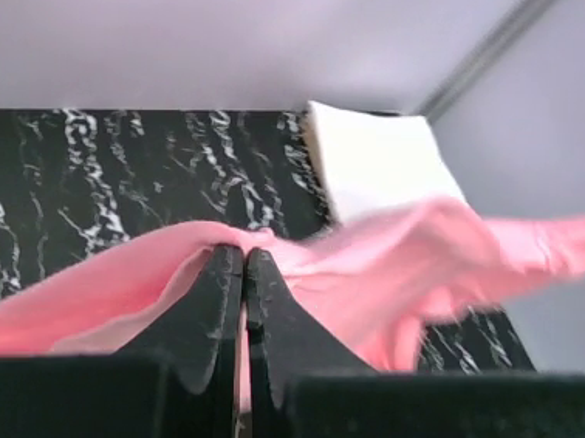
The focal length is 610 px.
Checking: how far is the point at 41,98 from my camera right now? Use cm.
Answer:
Roughly 75.2 centimeters from the viewpoint.
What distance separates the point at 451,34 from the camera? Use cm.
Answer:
The camera is 95.2 centimeters from the point at 451,34.
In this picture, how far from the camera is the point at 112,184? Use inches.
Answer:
Roughly 29.9 inches from the viewpoint.
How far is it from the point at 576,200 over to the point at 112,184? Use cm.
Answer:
That's roughly 67.4 centimeters.
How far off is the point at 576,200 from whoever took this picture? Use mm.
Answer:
Roughly 924 millimeters from the viewpoint.
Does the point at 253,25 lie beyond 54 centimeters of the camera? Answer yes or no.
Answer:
yes
